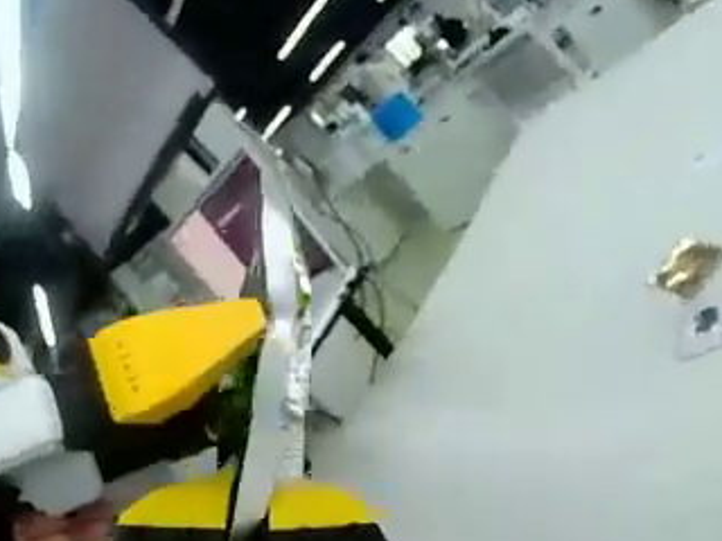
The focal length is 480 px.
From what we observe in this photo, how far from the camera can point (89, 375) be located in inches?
4.46

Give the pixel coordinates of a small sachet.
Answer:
[707, 323]

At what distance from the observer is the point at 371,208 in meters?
3.506

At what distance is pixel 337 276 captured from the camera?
0.692 metres

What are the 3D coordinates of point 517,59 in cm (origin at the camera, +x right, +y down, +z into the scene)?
(69.5, -85.7, 179.5)

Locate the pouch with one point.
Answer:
(278, 334)

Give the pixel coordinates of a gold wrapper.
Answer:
(691, 267)

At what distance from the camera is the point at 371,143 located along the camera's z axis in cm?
320.8

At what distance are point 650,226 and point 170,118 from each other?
1.935ft

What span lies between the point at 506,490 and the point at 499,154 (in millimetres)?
2416

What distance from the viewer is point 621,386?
339 mm

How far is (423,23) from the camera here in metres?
4.378

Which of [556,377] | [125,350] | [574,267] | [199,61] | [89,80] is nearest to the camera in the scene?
[125,350]

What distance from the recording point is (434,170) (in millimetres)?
2850

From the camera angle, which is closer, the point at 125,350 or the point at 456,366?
the point at 125,350

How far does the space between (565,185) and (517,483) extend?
51.1 cm

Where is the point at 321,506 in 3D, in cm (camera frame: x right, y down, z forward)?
(-0.6, 4.9, 9.1)

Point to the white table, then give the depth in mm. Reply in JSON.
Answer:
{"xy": [596, 467], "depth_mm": 296}

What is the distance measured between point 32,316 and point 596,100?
430.6cm

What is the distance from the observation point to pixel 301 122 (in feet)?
16.070

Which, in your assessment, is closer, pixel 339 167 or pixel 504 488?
pixel 504 488
